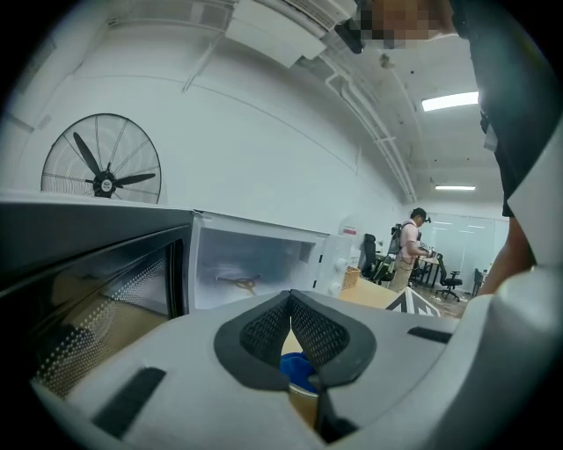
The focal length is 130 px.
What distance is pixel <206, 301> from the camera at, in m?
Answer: 0.254 m.
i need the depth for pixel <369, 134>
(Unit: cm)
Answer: 227.9 cm.
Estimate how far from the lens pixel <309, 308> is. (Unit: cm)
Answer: 8.1 cm.
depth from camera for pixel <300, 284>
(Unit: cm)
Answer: 38.1 cm.
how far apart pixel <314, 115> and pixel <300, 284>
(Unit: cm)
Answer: 206.1 cm.
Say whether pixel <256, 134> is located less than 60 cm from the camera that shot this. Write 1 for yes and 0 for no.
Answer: 0
